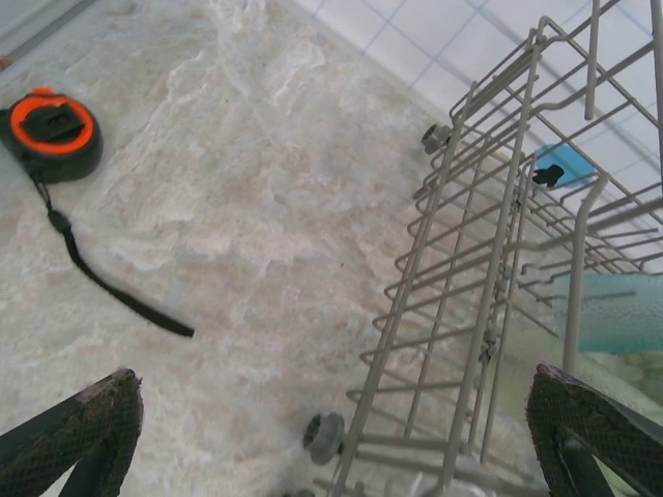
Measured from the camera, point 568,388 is 8.0 cm away.
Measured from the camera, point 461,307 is 41.1 cm away.
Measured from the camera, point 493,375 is 36.4 cm away.
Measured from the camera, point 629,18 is 39.5 cm away.
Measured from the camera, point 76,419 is 7.2 cm away.
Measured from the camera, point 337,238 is 37.3 cm away.
